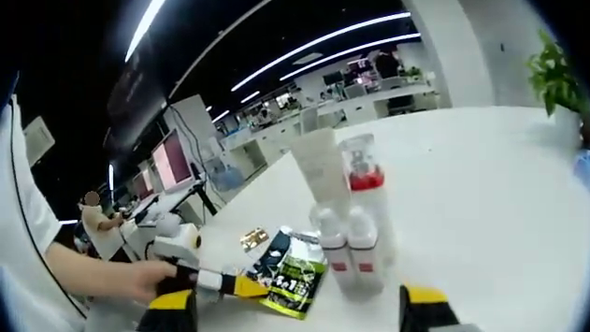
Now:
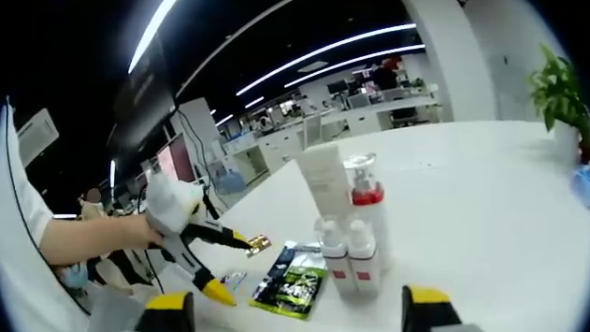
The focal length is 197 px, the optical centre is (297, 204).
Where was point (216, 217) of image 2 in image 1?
[214, 212]
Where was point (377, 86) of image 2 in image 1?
[375, 75]
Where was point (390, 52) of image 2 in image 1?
[385, 42]
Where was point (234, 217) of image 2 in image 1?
[231, 211]
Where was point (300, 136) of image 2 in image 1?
[297, 128]
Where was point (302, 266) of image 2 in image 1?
[298, 257]
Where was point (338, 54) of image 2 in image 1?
[333, 45]
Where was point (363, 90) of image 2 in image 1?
[359, 80]
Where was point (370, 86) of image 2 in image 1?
[366, 76]
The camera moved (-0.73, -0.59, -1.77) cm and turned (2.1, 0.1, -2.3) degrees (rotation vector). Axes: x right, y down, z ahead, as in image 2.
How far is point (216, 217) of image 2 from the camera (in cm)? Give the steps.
In image 1: (214, 212)
Lens distortion: small
Without the rotation = (214, 212) rotated by (-2.1, -0.1, 2.3) degrees = (213, 216)
Disparity in x = 213 − 216 = -3 px, too small to triangulate
Depth ≈ 93.3 cm
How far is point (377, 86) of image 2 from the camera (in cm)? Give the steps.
In image 1: (375, 75)
Lens distortion: too large to triangulate
Depth ≈ 363.0 cm
